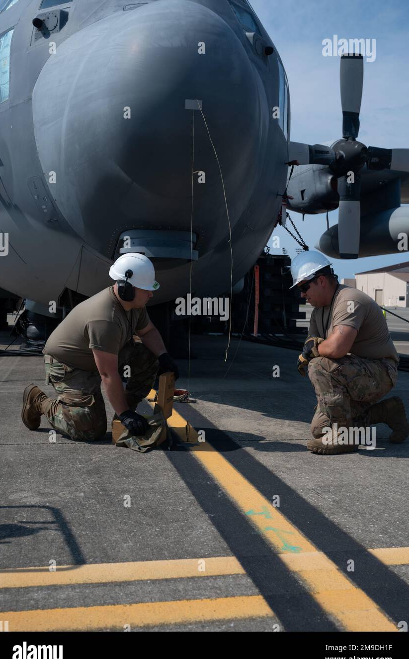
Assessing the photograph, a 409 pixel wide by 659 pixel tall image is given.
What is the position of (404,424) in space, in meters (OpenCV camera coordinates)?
(1.52, 0.72, 4.66)

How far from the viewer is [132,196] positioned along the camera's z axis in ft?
16.5

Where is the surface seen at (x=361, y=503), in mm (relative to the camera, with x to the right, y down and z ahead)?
(852, 945, 3328)

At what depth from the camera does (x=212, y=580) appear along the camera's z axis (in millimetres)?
2428

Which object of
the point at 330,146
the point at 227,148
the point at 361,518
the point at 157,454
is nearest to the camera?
the point at 361,518

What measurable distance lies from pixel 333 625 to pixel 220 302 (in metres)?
5.99

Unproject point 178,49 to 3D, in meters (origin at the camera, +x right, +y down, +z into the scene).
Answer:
(-0.21, -2.20, 4.82)

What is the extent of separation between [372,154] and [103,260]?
25.8ft

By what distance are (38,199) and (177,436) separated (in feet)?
8.87

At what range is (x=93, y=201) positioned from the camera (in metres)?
5.23

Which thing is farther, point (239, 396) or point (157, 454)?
point (239, 396)

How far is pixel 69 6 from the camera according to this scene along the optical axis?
19.2 feet

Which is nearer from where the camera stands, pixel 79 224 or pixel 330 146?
pixel 79 224

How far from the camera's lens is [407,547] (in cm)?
279

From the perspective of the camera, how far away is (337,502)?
11.0ft

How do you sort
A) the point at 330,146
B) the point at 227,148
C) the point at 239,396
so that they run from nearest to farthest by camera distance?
the point at 227,148
the point at 239,396
the point at 330,146

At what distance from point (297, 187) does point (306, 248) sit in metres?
1.30

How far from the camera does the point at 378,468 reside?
3999 millimetres

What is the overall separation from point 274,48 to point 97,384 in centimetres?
441

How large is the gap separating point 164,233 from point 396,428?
8.15 feet

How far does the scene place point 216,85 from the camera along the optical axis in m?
4.86

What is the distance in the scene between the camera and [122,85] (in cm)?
480

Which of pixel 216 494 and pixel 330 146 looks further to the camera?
pixel 330 146
